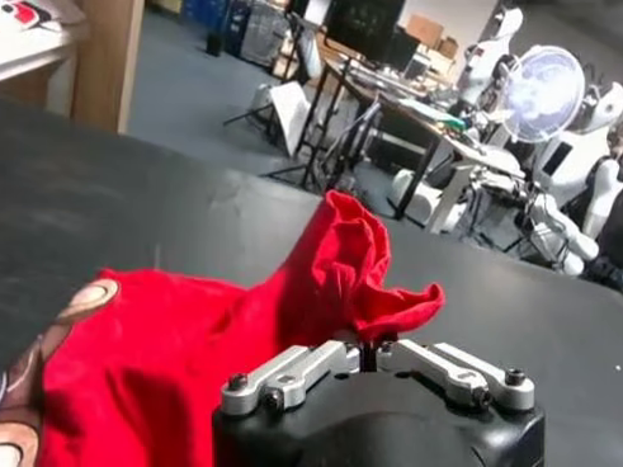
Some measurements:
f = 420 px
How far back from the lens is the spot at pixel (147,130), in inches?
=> 105.1 inches
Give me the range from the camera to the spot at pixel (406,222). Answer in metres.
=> 2.899 metres
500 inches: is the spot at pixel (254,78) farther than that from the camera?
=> nope
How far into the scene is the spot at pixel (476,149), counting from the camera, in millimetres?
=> 1667 millimetres
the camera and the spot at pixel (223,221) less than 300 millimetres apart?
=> nope
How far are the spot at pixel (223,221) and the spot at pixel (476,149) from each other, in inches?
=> 57.6 inches
